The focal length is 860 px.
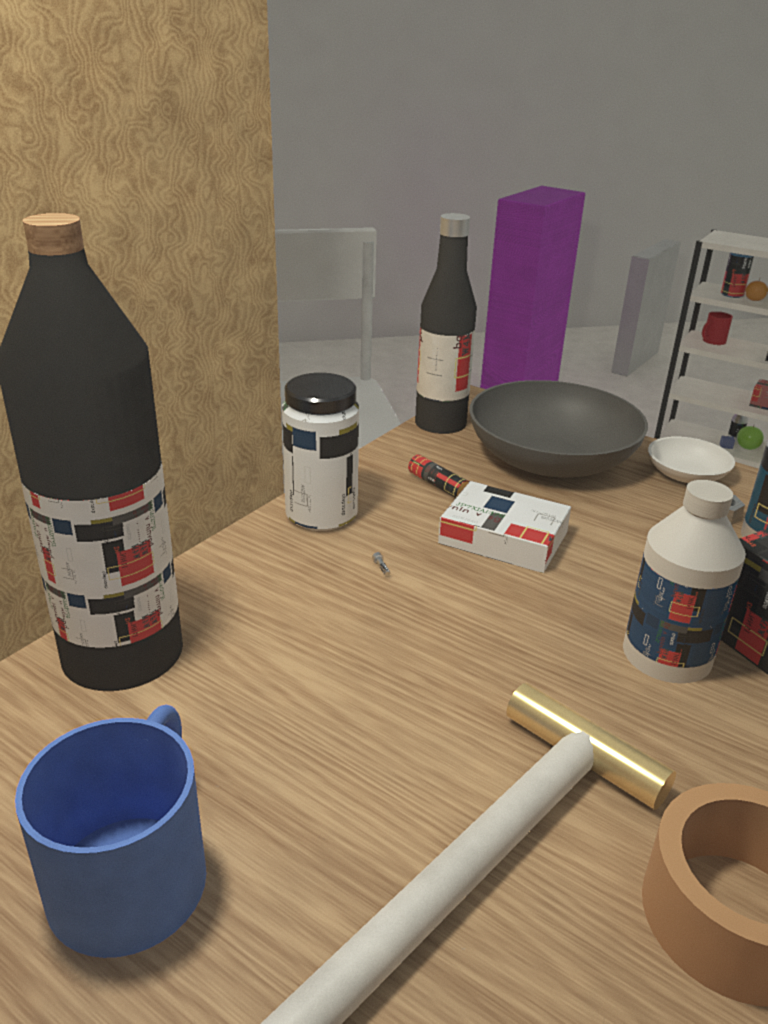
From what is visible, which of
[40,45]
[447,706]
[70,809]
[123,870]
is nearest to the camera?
[123,870]

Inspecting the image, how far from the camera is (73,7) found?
0.854 m

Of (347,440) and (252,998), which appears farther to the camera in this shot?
(347,440)

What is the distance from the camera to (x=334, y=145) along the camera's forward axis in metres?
3.446

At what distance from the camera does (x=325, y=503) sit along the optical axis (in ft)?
2.515

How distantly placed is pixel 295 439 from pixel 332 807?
32.9 cm

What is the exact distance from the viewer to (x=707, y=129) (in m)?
3.759

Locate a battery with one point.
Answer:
[437, 475]

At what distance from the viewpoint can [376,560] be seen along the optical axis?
2.430 feet

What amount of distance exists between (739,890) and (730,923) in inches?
3.11

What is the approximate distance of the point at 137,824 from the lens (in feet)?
1.650

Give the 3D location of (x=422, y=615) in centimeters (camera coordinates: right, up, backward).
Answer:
(3.1, -8.3, -68.6)

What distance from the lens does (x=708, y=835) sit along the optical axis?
491 millimetres

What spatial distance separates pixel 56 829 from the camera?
0.470 m

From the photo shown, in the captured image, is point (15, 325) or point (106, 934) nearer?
point (106, 934)

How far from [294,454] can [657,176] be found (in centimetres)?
362.7

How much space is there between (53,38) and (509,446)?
1.979 ft

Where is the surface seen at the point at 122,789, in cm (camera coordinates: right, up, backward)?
(-15.0, -15.9, -49.2)

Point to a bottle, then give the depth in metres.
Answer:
(90, 466), 0.512 metres
